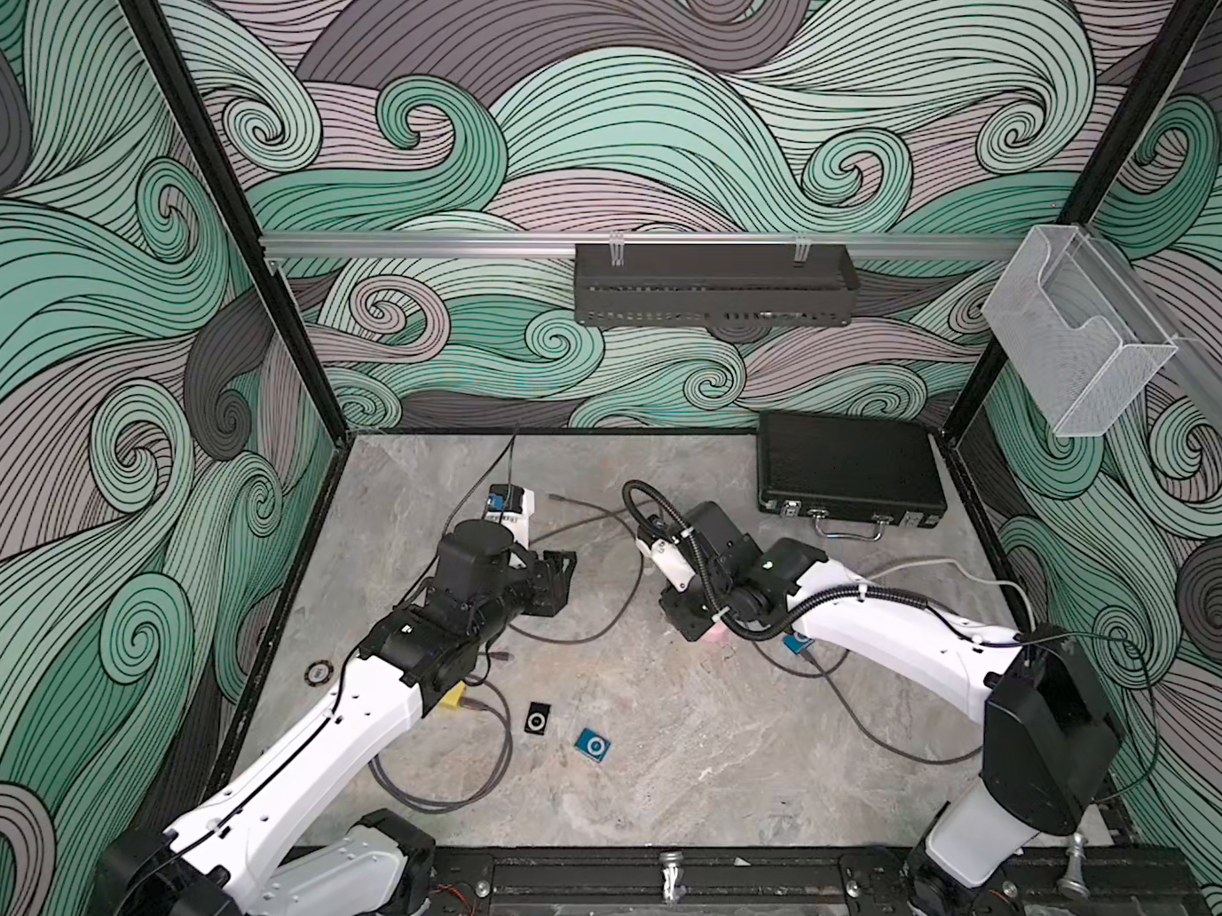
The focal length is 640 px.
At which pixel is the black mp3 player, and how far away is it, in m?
(539, 713), 0.877 m
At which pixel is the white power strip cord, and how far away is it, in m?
(989, 582), 1.026 m
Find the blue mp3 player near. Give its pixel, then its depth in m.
(595, 746), 0.849 m
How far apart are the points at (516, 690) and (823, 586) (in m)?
0.512
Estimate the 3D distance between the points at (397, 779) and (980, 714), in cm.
68.8
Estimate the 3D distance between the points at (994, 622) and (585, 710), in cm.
63.0
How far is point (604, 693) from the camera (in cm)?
90.9
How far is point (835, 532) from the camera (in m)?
1.093
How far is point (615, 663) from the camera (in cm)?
94.4
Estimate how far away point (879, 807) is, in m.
0.809
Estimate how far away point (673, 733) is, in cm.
87.3
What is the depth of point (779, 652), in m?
0.949
